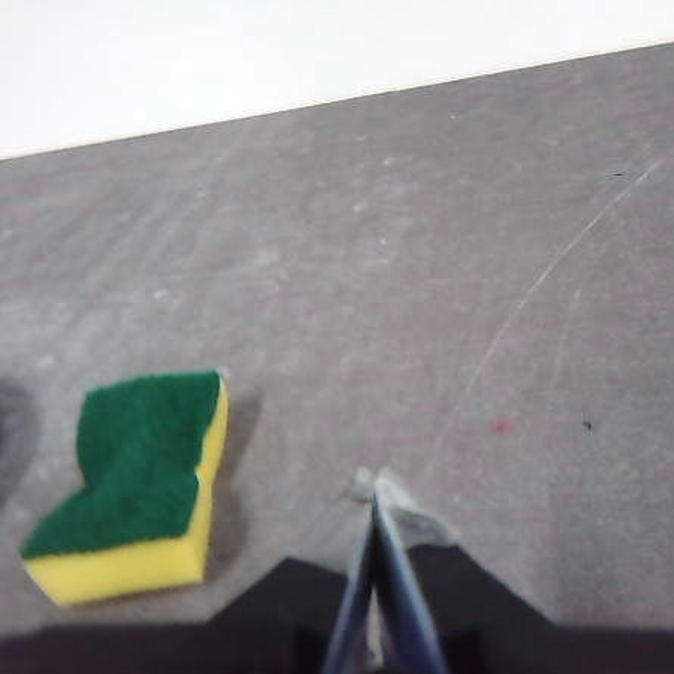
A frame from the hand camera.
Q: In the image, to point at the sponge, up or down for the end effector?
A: down
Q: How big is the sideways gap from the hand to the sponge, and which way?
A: left 93 millimeters
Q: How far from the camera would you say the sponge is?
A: approximately 261 millimeters
